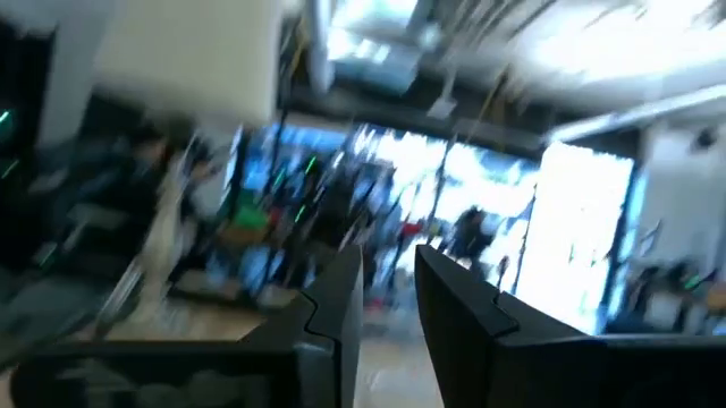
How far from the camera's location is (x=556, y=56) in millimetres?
3308

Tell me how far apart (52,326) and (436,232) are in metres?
3.64

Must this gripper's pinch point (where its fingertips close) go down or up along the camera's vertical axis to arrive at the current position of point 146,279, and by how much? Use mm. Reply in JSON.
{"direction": "down", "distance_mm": 95}

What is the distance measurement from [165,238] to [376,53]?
3.42 metres

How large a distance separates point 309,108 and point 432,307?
385.2cm

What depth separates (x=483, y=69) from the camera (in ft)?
12.17

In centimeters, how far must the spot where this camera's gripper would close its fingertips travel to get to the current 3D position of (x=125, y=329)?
55.0

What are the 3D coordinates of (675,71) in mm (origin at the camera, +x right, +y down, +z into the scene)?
(2742, -1139, 3197)

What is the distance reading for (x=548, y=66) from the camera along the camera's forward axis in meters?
3.47

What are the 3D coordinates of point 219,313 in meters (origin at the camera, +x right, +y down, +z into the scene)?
(-0.277, 0.217, 0.718)

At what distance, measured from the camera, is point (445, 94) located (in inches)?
156.81

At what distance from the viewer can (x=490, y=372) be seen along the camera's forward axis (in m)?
0.07

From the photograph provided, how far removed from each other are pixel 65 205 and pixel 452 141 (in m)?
3.63

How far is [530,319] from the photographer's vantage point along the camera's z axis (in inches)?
2.60

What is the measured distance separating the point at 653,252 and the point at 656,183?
2.322ft

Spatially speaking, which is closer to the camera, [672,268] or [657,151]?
[672,268]

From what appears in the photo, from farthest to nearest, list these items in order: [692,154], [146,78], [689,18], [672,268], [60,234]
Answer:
[692,154] > [672,268] > [689,18] > [60,234] > [146,78]

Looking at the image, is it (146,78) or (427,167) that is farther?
(427,167)

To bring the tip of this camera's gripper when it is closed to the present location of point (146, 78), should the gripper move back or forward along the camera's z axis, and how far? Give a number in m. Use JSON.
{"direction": "forward", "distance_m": 0.431}

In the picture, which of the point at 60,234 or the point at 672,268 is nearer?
the point at 60,234

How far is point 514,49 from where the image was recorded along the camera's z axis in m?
3.34

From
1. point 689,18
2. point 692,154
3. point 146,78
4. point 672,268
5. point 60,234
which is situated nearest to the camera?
point 146,78

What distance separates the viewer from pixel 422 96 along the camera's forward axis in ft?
12.98

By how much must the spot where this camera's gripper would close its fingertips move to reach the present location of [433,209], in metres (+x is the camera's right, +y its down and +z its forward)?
(0.759, 0.053, 3.843)

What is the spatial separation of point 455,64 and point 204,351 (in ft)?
13.25

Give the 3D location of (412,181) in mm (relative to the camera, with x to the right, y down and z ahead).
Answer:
(536, -217, 3927)

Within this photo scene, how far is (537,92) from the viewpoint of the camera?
3.91 meters
